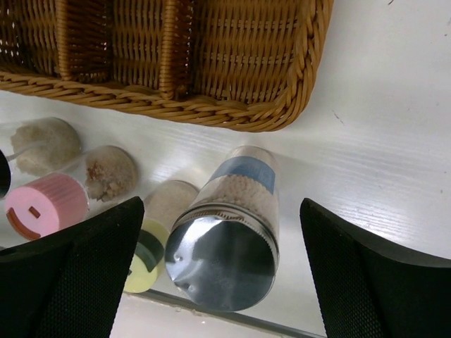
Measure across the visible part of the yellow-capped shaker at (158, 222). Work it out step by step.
True span: about 11.7 cm
Edge pixels: (126, 292), (179, 180)
Span in the image = sqrt((179 - 126)^2 + (292 - 180)^2) = 124 px
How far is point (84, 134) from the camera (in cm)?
29.7
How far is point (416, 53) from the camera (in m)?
0.224
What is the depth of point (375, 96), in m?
0.238
